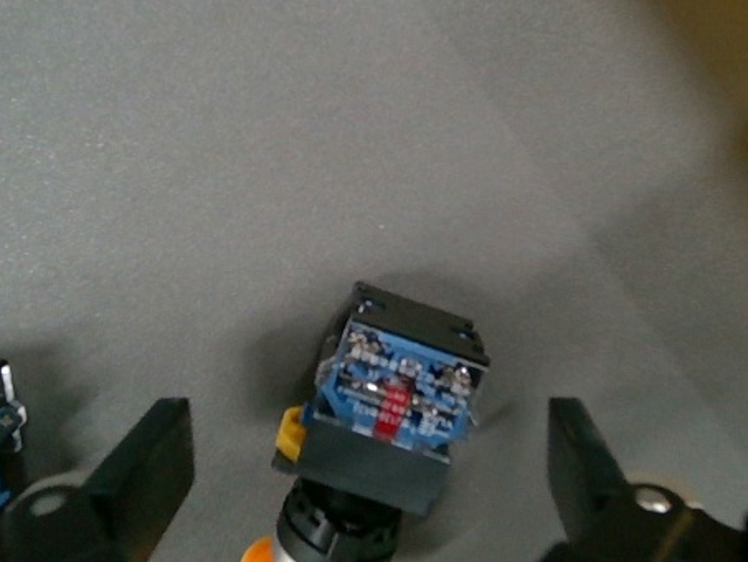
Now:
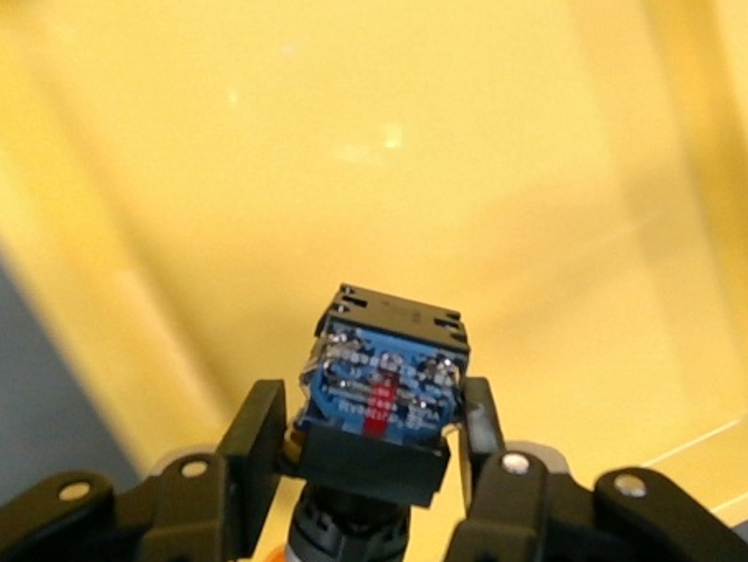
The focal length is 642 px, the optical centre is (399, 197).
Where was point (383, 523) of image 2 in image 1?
moved
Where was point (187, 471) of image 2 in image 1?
on the gripper
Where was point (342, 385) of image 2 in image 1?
moved
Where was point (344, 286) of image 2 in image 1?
moved
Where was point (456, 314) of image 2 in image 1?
moved
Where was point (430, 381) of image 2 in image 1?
moved
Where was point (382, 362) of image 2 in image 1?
moved
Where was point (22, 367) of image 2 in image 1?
[578, 112]
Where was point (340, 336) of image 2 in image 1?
moved
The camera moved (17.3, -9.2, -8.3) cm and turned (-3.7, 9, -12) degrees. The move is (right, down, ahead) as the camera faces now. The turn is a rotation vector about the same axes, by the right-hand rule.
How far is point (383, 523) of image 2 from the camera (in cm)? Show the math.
In image 1: it moved, so can't triangulate
Depth ≈ 14.7 cm
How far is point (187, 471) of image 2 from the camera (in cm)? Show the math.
In image 1: it moves with the camera, so can't triangulate
Depth ≈ 11.7 cm
